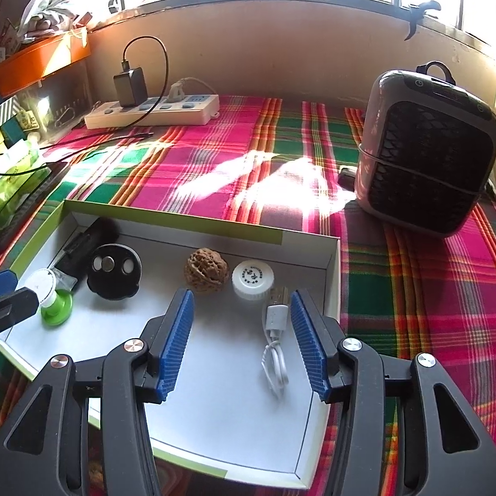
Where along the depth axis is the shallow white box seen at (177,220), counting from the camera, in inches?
Somewhere near 7.3 in.
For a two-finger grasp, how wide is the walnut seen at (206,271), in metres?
roughly 0.029 m
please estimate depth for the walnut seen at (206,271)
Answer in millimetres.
160 mm from the camera.
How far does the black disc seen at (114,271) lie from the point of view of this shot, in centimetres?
17.1 cm from the camera.
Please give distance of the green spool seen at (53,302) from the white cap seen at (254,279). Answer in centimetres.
~14.9 cm
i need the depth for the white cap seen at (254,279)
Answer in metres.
About 0.161 m.
